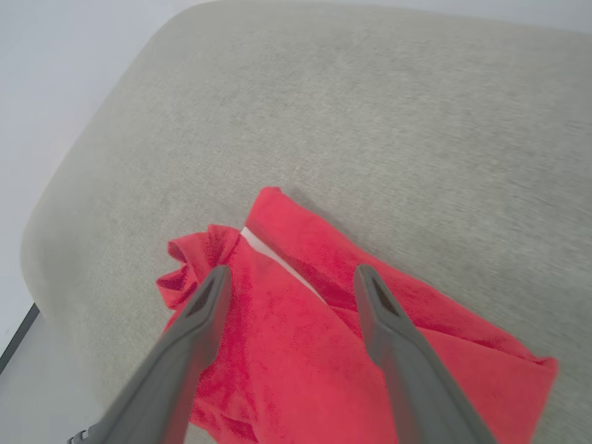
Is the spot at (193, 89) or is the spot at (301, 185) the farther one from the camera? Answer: The spot at (193, 89)
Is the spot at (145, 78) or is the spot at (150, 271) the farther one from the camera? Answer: The spot at (145, 78)
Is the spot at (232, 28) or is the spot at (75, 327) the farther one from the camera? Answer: The spot at (232, 28)
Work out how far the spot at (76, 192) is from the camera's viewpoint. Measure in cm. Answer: 38.1 cm
